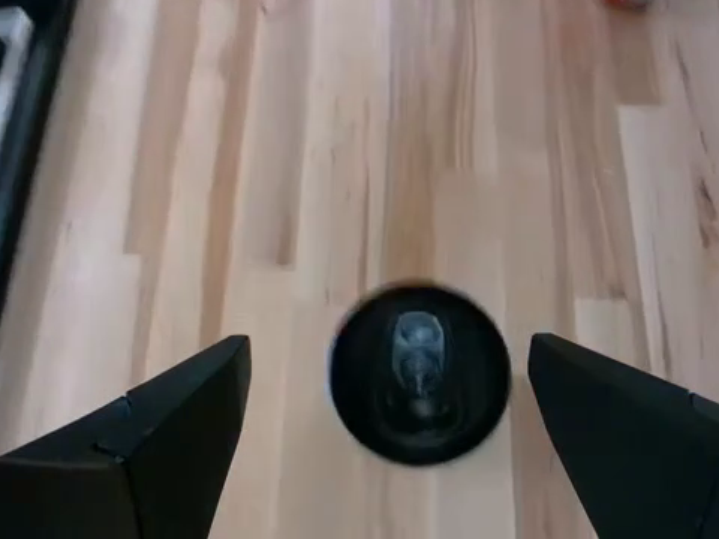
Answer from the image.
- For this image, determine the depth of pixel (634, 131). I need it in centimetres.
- Relative to the camera, pixel (634, 131) sits at a depth of 34.6 cm.
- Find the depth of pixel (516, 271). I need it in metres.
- The camera sees pixel (516, 271) at a depth of 0.316 m.
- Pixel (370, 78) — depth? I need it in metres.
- The range from the camera to pixel (370, 78) is 0.357 m.
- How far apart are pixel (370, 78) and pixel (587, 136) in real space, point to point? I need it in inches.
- The straight-line distance between pixel (370, 78) and pixel (587, 136) is 6.3 in.
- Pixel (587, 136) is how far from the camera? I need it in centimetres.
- The depth of pixel (587, 136) is 34.4 cm.
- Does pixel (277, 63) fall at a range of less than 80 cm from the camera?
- yes
